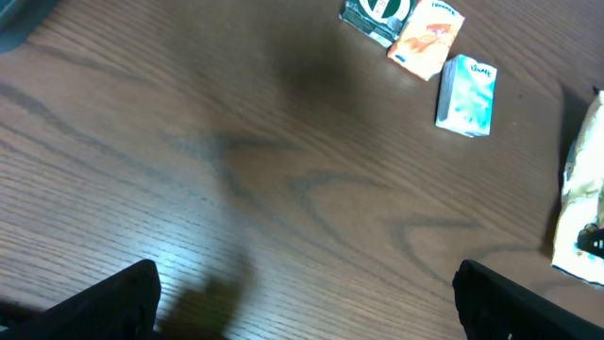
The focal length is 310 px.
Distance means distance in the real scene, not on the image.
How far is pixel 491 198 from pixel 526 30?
0.702ft

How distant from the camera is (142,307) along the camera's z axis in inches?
3.51

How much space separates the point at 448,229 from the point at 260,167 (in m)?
0.209

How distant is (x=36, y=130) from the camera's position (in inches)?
9.24

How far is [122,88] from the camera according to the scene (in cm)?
25.2

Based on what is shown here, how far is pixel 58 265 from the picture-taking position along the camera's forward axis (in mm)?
233

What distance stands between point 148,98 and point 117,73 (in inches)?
1.25

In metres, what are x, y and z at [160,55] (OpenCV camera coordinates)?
(-0.123, -0.099, 0.262)

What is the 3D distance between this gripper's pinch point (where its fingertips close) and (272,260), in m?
0.188

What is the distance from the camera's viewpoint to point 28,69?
0.775 feet

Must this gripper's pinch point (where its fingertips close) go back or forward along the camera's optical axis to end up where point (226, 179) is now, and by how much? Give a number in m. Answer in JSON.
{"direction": "forward", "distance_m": 0.174}

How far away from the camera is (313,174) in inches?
11.43

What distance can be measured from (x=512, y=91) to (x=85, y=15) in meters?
0.442

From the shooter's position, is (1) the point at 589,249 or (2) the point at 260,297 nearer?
(2) the point at 260,297

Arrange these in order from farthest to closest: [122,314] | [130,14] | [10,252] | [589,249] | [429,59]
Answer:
[589,249], [429,59], [130,14], [10,252], [122,314]

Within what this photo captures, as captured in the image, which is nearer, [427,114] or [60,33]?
[60,33]

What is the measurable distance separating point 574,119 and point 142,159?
495mm

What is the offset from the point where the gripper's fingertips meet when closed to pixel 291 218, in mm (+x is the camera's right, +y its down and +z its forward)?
(-11, 10, 187)

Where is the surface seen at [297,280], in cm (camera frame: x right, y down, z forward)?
(-0.6, 10.1, 28.0)

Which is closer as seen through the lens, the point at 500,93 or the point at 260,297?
the point at 260,297

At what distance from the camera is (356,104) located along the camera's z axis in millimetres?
306

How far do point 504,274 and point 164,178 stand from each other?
369mm

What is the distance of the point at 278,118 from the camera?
0.285 metres

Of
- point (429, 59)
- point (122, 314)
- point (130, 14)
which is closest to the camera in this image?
point (122, 314)

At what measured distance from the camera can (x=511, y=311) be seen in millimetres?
68

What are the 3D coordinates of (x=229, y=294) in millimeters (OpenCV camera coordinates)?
(-64, 107, 264)

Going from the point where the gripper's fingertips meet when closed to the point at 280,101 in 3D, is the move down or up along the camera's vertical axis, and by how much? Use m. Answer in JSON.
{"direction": "up", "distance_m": 0.098}
